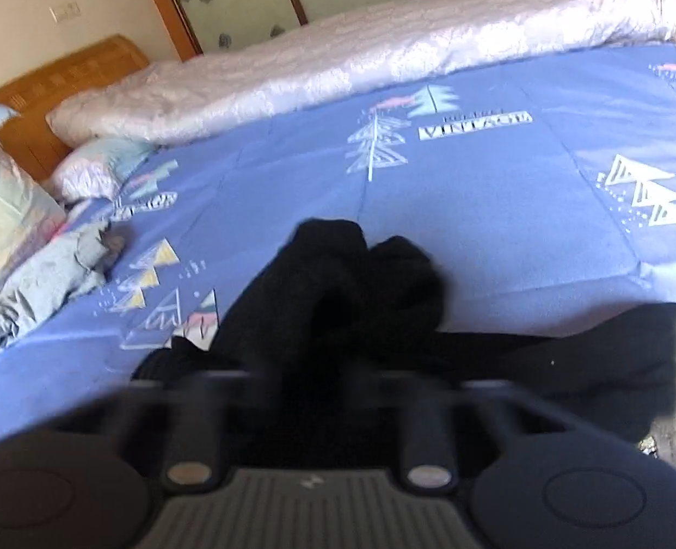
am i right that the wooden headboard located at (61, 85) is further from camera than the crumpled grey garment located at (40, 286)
Yes.
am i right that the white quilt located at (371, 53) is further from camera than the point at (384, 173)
Yes.
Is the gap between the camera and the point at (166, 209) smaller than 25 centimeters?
No.
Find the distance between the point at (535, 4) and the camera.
About 0.602 meters from the camera.
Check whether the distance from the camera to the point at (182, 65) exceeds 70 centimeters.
Yes.
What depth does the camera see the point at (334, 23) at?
Close to 1.113 meters.
